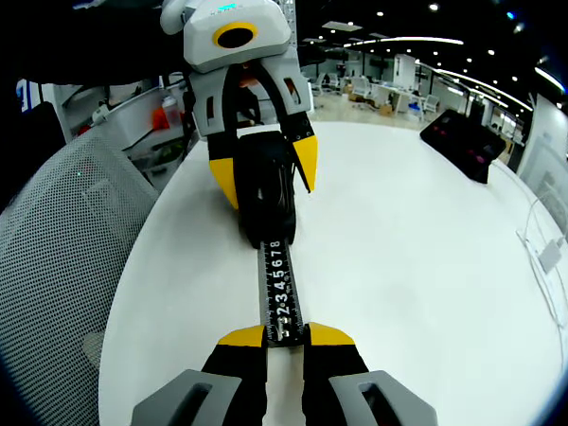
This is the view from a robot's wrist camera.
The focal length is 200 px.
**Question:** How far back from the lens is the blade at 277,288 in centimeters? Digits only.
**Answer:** 13.4

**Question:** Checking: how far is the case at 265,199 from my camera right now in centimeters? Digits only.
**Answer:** 15.5

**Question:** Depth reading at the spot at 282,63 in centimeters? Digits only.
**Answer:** 12.6

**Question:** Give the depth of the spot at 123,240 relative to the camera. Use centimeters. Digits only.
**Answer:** 19.8

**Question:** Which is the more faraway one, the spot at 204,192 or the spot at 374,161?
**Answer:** spot at 374,161

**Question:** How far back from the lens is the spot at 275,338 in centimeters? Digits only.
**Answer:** 10.5

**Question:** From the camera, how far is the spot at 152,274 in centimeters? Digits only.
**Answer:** 15.8

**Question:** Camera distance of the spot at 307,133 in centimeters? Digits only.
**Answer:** 15.7

